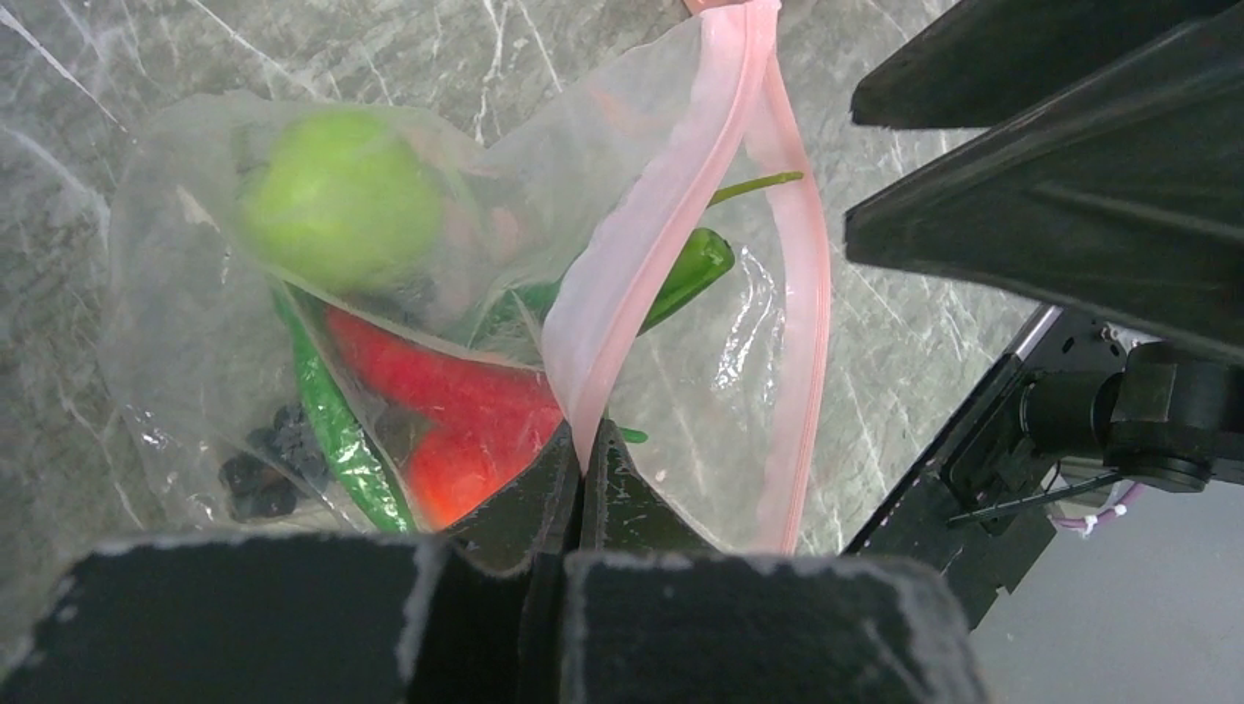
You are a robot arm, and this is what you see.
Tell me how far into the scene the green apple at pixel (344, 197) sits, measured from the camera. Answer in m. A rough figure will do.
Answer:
0.32 metres.
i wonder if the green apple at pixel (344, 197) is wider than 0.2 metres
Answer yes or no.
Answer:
No.
